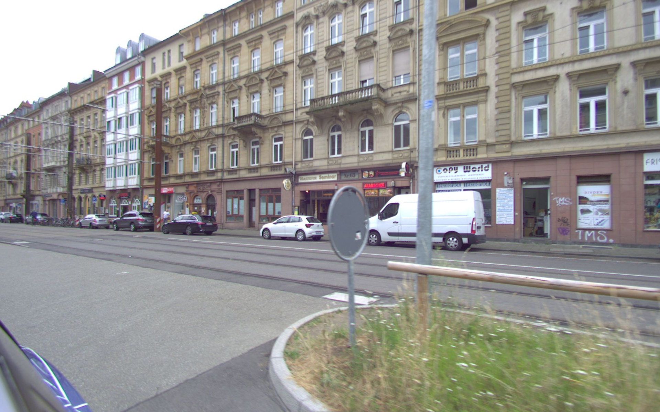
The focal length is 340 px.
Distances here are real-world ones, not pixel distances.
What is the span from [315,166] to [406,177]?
269 inches

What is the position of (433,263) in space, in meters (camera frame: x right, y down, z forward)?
(3.05, 1.62, 9.64)

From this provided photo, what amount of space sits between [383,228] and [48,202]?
60589 millimetres

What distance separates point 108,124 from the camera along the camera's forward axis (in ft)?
139

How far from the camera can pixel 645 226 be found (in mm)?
14344

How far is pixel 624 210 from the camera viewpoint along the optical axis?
48.3ft

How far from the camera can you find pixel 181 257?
428 inches

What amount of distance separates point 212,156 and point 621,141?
28.9 metres

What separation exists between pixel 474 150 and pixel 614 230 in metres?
6.96

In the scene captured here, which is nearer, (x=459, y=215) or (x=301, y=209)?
(x=459, y=215)

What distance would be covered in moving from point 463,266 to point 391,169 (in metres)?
12.5

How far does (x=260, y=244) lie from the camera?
50.6ft

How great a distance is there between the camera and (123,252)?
12043mm

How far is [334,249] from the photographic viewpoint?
13.7 meters

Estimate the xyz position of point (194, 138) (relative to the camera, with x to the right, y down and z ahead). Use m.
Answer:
(-12.23, -6.06, 32.22)

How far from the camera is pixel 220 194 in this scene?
30.1 m

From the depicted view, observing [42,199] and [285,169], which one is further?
[42,199]

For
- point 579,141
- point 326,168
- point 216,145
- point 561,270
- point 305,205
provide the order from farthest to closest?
point 216,145
point 305,205
point 326,168
point 579,141
point 561,270

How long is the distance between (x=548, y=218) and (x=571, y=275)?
39.8ft

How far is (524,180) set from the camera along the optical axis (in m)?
17.2

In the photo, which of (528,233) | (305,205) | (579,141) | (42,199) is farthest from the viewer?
(42,199)

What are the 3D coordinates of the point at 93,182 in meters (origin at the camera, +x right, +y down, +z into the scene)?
(-30.74, -2.91, 45.52)

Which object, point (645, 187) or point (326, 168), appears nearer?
point (645, 187)
